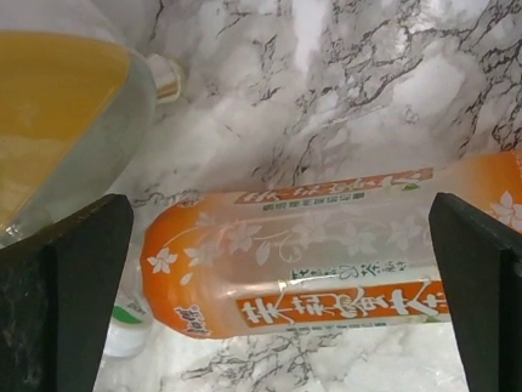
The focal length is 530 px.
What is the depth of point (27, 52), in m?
0.125
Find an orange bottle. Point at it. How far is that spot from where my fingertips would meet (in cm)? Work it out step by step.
Where the fingertips would meet: pixel (277, 205), depth ~ 14.9 cm
Orange bottle: pixel (306, 255), depth ~ 20.2 cm
Forward = object depth - fingertip depth = 20.2 - 14.9 = 5.3 cm
Right of the fingertips ~ 0.9 cm
Down from the fingertips ~ 2.6 cm
Straight-line distance = sqrt(forward**2 + right**2 + down**2) = sqrt(5.3**2 + 0.9**2 + 2.6**2) = 6.0 cm
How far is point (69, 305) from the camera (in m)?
0.110
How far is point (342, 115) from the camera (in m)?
0.250
